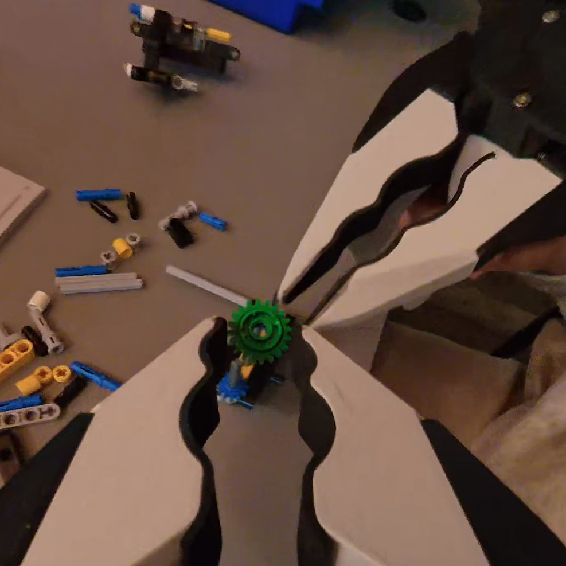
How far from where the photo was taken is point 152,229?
268 millimetres

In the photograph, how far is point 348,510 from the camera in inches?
2.72

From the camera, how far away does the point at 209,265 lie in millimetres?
261

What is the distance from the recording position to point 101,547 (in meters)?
0.061

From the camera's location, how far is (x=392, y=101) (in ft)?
0.674

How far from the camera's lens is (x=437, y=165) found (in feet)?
0.635

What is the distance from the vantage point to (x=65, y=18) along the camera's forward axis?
35.7 cm
